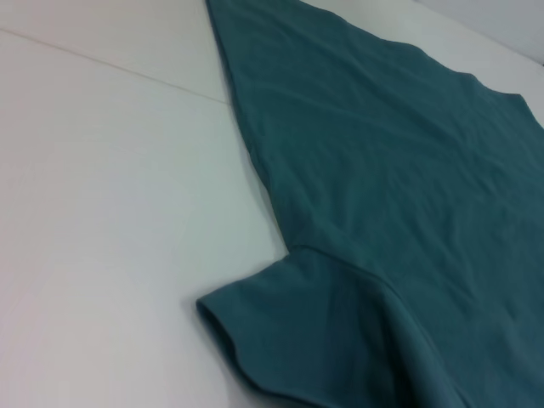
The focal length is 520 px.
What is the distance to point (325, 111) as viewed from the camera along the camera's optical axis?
446 millimetres

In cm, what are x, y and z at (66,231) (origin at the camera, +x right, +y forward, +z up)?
(-8.8, 23.1, -1.1)

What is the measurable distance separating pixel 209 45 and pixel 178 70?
6.8 cm

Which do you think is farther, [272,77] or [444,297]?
[272,77]

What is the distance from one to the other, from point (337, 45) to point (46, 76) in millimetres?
362

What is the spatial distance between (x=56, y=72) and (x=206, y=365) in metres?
0.203

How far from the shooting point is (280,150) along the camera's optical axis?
364 millimetres

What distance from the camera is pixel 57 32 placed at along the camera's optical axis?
344mm

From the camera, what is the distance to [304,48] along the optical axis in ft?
1.751

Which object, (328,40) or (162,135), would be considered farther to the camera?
(328,40)

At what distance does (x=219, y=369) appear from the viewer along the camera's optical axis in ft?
0.708

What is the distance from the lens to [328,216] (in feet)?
1.077

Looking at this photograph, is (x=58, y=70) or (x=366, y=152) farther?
(x=366, y=152)

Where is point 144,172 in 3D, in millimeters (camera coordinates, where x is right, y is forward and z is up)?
(-67, 283, 19)

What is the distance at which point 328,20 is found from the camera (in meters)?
0.611

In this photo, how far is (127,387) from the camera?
19.2 centimetres
